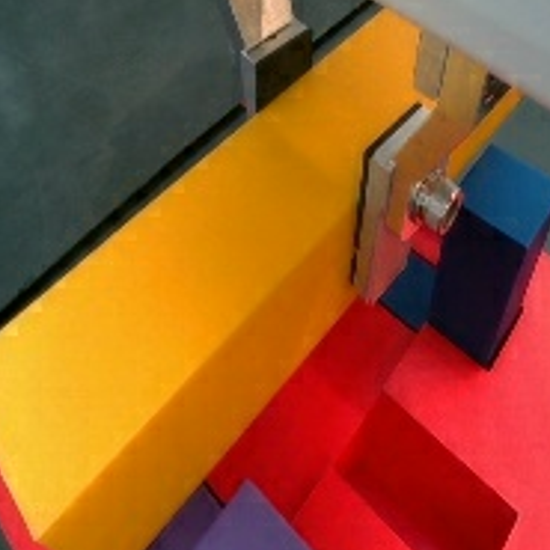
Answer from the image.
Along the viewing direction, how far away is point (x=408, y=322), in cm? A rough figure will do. 22 cm
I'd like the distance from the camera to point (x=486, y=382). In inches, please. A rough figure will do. 7 in
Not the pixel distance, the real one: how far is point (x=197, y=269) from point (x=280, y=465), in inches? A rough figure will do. 4 in
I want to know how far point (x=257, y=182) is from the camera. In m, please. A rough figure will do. 0.12 m
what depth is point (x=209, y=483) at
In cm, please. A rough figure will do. 19 cm
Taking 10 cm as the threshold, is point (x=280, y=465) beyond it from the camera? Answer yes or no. yes
